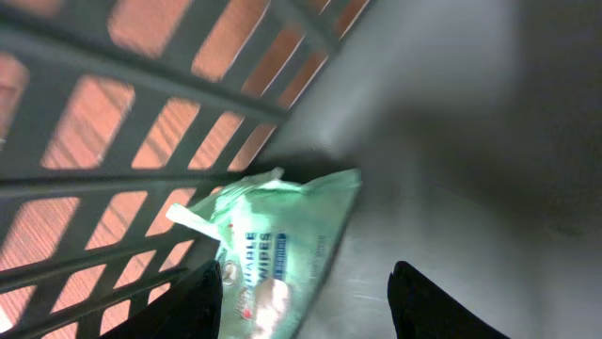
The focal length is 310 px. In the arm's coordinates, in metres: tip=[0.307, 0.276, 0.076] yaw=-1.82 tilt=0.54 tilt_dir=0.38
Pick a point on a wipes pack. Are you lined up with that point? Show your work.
Wipes pack: at (273, 235)
Spot straight below the gripper: (331, 245)
Gap right in the picture ≈ -0.018 m
Gap up in the picture ≈ 0.007 m
Picture right, in the arm's axes = (cos(yaw), sin(yaw)) = (cos(-1.82), sin(-1.82)) = (-0.247, -0.969)
Picture up, in the arm's axes = (-sin(yaw), cos(yaw)) = (0.969, -0.247)
Move = gap right × picture right + gap up × picture up = -0.018 × (-0.247, -0.969) + 0.007 × (0.969, -0.247) = (0.011, 0.016) m
Goal = tip + move = (0.307, 0.276) + (0.011, 0.016) = (0.318, 0.292) m
Length of the move = √(0.011² + 0.016²) = 0.019 m
Lined up (within 0.02 m)? 0.019 < 0.02, so yes
